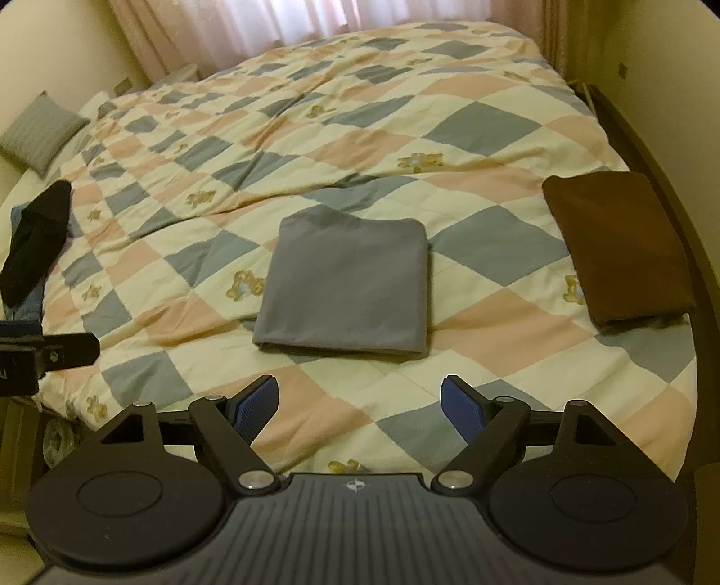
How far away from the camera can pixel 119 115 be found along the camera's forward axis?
104.2cm

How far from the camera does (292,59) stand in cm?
99.4

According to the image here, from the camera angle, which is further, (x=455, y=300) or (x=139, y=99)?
(x=139, y=99)

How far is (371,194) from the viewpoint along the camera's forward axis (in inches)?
21.62

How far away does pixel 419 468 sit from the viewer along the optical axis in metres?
0.305

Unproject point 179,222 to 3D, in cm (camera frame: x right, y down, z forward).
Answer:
(-39.2, -18.3, 64.3)

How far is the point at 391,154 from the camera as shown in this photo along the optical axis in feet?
1.930

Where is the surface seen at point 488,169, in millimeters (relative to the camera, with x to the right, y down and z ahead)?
(221, -239, 523)

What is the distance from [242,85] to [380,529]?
1.320 metres

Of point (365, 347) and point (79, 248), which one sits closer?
point (365, 347)

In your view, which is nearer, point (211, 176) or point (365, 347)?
point (365, 347)

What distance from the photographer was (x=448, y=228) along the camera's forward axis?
46.6 cm

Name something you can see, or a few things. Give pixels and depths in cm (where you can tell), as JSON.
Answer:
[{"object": "folded brown garment", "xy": [616, 242], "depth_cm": 35.7}, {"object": "grey pillow", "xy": [40, 130]}, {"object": "grey garment", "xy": [347, 288], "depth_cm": 42.1}, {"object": "checked quilt", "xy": [517, 324], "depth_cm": 38.5}, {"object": "wall", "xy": [665, 90]}]

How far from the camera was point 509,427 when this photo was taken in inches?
2.95

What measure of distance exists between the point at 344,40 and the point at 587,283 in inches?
46.01

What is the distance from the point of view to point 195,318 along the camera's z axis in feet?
1.579

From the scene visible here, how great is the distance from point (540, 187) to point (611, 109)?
5.722ft

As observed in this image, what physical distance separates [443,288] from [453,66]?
650mm
